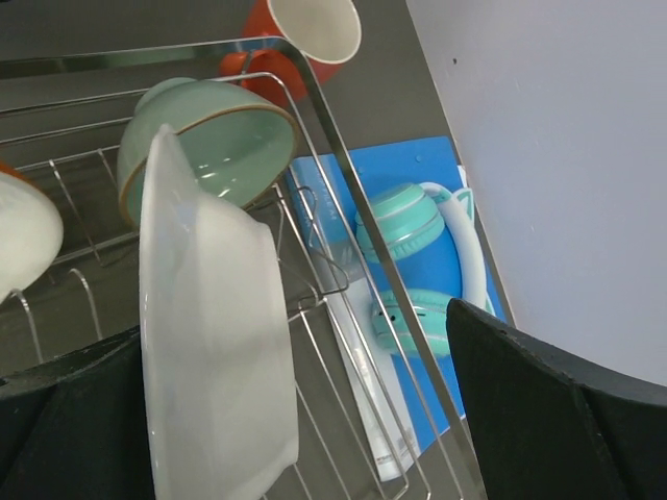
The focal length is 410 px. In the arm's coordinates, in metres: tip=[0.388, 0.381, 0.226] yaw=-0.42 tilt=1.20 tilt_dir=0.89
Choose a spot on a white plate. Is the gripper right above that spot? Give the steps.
White plate: pixel (219, 370)
Where the gripper would land: (179, 331)
Gap right in the picture ≈ -0.040 m, ignoring height (the point only appears right of the landing spot because of the viewpoint)
Gap up in the picture ≈ -0.021 m
Picture right, in the arm's axes = (cos(yaw), sin(yaw)) = (cos(-0.42), sin(-0.42)) = (0.913, -0.408)
Picture up, in the arm's axes = (-sin(yaw), cos(yaw)) = (0.408, 0.913)
Move = gap right · picture right + gap up · picture up = -0.040 · (0.913, -0.408) + (-0.021) · (0.408, 0.913) = (-0.045, -0.003) m
Goal = tip + move = (0.388, 0.381) + (-0.045, -0.003) = (0.343, 0.378) m
Distance to move = √((-0.045)² + (-0.003)²) = 0.045 m
Lined up (within 0.02 m)? 0.045 ≥ 0.02, so no
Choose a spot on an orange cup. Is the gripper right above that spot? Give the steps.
Orange cup: pixel (323, 28)
Where the gripper would land: (179, 331)
Gap right in the picture ≈ 0.075 m
Gap up in the picture ≈ 0.254 m
Picture right, in the arm's axes = (cos(yaw), sin(yaw)) = (cos(-0.42), sin(-0.42)) = (0.913, -0.408)
Picture up, in the arm's axes = (-sin(yaw), cos(yaw)) = (0.408, 0.913)
Move = gap right · picture right + gap up · picture up = 0.075 · (0.913, -0.408) + 0.254 · (0.408, 0.913) = (0.172, 0.201) m
Goal = tip + move = (0.388, 0.381) + (0.172, 0.201) = (0.560, 0.582) m
Distance to move = √(0.172² + 0.201²) = 0.265 m
Lined up (within 0.02 m)? 0.265 ≥ 0.02, so no
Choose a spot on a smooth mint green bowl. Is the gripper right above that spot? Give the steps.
Smooth mint green bowl: pixel (237, 138)
Where the gripper would land: (179, 331)
Gap right in the picture ≈ 0.005 m
Gap up in the picture ≈ 0.125 m
Picture right, in the arm's axes = (cos(yaw), sin(yaw)) = (cos(-0.42), sin(-0.42)) = (0.913, -0.408)
Picture up, in the arm's axes = (-sin(yaw), cos(yaw)) = (0.408, 0.913)
Move = gap right · picture right + gap up · picture up = 0.005 · (0.913, -0.408) + 0.125 · (0.408, 0.913) = (0.056, 0.112) m
Goal = tip + move = (0.388, 0.381) + (0.056, 0.112) = (0.444, 0.493) m
Distance to move = √(0.056² + 0.112²) = 0.125 m
Lined up (within 0.02 m)? 0.125 ≥ 0.02, so no
